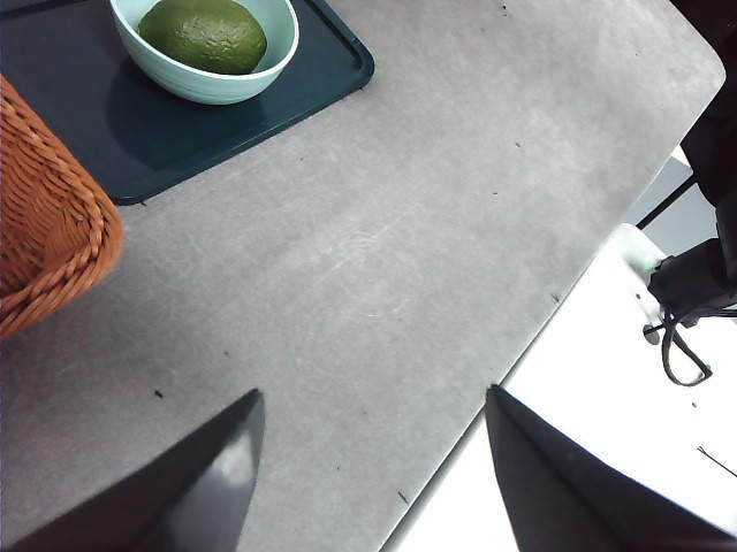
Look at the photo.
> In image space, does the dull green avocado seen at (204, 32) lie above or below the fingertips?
Above.
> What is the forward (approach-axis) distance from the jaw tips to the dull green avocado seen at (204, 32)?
~0.27 metres.
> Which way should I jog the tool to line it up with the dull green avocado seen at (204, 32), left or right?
Left.
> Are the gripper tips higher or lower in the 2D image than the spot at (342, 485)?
Higher.
